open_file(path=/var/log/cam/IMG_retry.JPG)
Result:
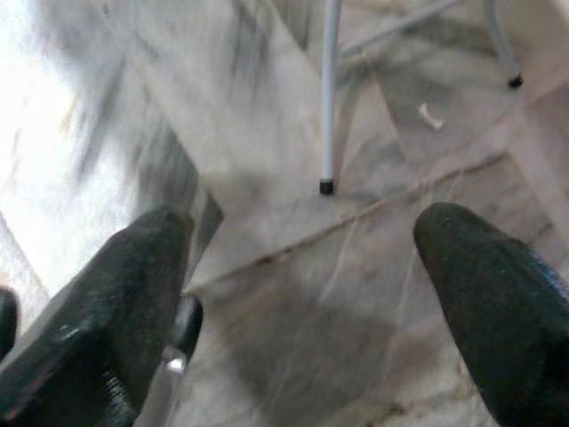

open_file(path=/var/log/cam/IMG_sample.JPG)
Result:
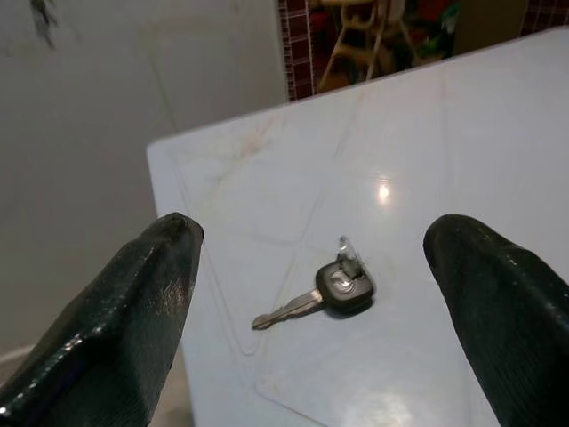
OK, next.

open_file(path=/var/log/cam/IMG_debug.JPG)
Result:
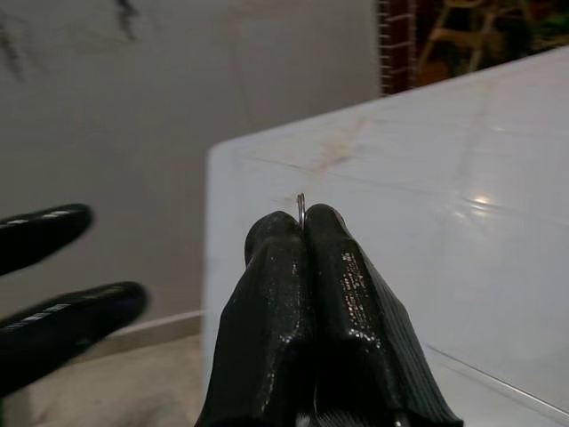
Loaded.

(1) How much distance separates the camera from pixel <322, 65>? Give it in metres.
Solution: 0.811 m
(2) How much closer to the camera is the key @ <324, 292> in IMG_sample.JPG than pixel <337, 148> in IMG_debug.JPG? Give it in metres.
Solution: 0.121 m
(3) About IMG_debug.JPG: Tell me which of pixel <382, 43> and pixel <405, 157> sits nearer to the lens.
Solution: pixel <405, 157>
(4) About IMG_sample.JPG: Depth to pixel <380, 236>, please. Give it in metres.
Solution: 0.284 m
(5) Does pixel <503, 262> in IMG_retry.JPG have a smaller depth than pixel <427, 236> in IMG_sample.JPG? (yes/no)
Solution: yes
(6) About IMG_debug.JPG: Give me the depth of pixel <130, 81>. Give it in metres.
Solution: 0.787 m
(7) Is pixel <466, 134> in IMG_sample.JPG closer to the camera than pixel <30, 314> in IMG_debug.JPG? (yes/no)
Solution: no
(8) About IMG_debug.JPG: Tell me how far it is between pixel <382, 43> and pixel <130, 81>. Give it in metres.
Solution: 0.560 m
